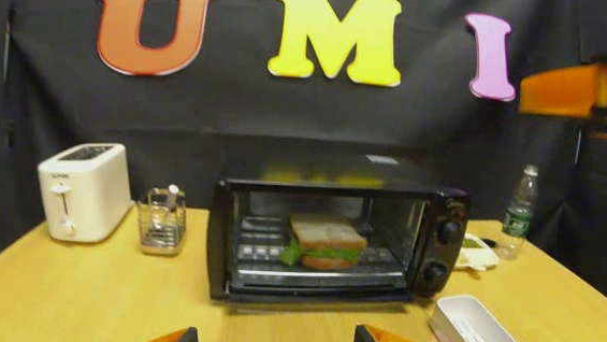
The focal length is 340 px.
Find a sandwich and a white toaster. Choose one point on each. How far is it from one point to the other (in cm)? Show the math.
Sandwich: pixel (324, 240), depth ≈ 43.7 cm
White toaster: pixel (86, 183), depth ≈ 47.5 cm
Gap in the image plane ≈ 37.2 cm
Depth gap = 47.5 − 43.7 = 3.8 cm
Total distance = √(gap in the image plane² + depth gap²) = √(37.2² + 3.8²) = 37.4 cm
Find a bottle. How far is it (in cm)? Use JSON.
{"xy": [525, 194], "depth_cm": 51.9}
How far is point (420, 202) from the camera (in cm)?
39.7
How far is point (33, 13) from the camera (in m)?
0.589
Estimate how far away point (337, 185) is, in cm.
37.4
